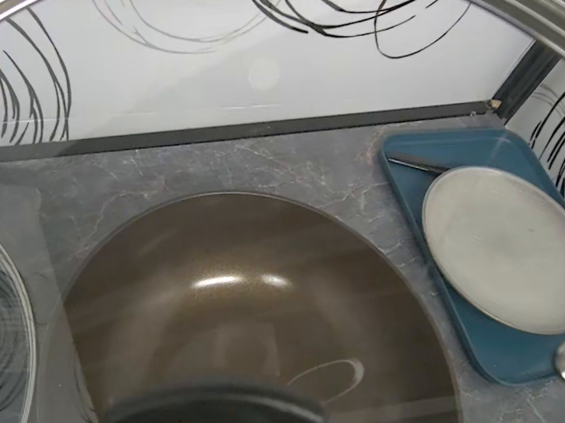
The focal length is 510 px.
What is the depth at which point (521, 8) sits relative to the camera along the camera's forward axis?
0.523 feet

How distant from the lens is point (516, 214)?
2.113 ft

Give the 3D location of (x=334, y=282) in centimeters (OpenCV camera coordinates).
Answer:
(4.4, 6.2, 46.7)

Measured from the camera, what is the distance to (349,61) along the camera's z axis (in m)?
0.646

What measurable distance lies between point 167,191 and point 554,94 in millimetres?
559

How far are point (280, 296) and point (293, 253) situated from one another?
3.9cm

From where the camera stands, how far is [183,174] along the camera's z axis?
55.6 centimetres

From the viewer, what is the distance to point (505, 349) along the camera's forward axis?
54.3cm

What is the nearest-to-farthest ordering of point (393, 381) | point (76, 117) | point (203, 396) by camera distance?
point (203, 396), point (393, 381), point (76, 117)

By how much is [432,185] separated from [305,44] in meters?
0.209

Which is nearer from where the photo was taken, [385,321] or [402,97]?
[385,321]

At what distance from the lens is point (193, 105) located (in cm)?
60.5

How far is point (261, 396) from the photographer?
81mm

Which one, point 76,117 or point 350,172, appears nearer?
point 76,117

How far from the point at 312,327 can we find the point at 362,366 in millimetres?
53

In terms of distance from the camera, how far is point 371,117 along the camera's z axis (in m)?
0.717

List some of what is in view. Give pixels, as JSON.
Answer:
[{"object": "large glass pot lid", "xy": [287, 102]}]

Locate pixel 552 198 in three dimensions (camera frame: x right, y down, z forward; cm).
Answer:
(31.9, -1.1, 66.1)
